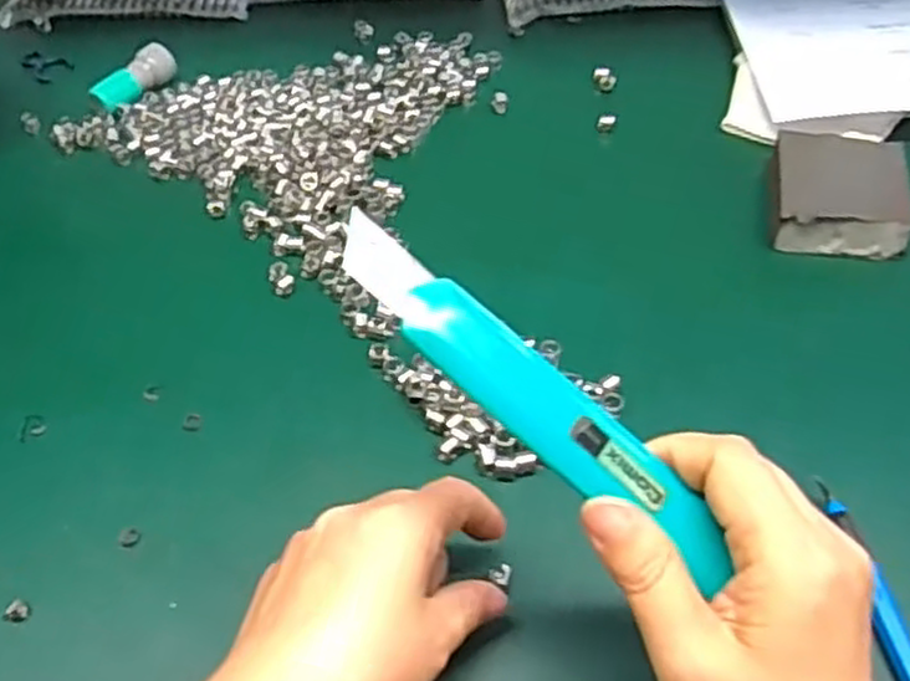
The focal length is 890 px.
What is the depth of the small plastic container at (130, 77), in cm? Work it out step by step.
Edge pixels: (103, 106), (171, 52)
Actual size across the line of sight ≈ 5.8 cm
Apparent size = sqrt((171 - 103)^2 + (106 - 52)^2) = 87 px
Depth = focal length * actual size / apparent size = 890 * 5.8 / 87 = 59.3 cm
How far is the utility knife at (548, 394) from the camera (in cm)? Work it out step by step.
Edge pixels: (346, 238), (731, 572)
Actual size across the line of sight ≈ 15.0 cm
Apparent size = sqrt((731 - 346)^2 + (572 - 238)^2) = 510 px
Depth = focal length * actual size / apparent size = 890 * 15.0 / 510 = 26.2 cm
